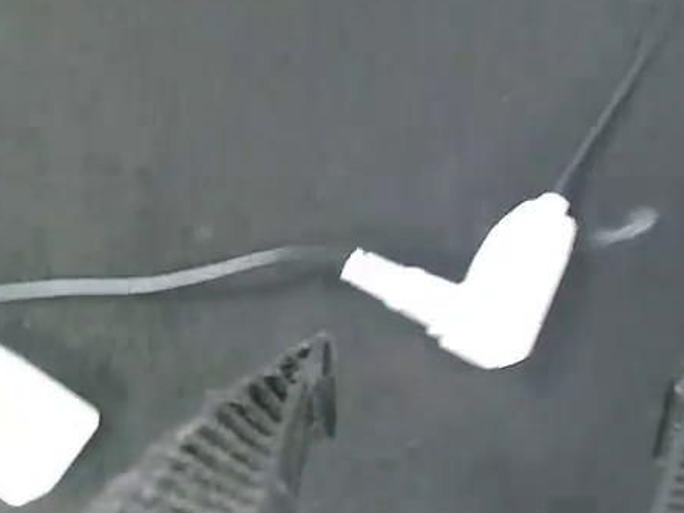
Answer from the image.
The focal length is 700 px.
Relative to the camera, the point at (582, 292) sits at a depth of 23 cm.
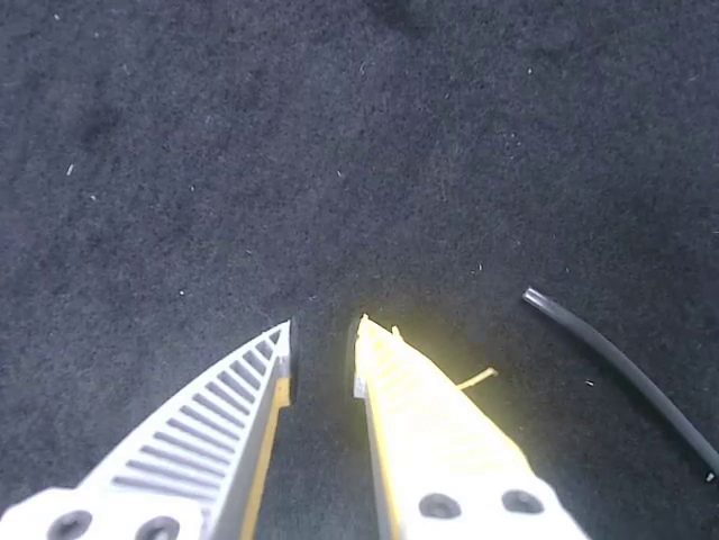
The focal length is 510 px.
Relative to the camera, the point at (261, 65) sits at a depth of 16 cm.
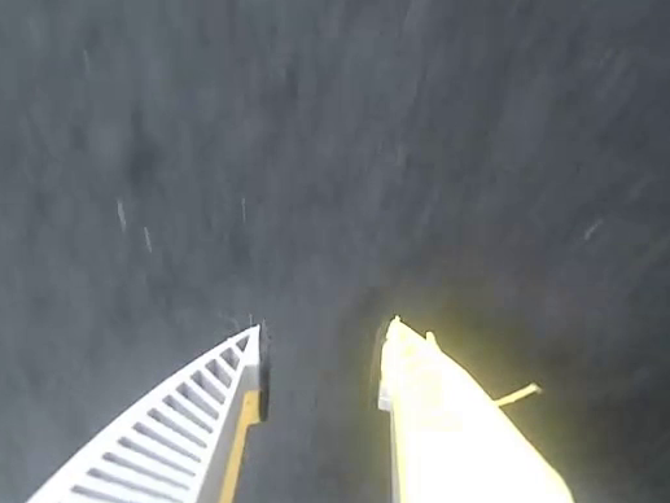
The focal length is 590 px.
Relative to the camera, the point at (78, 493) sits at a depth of 8 cm.
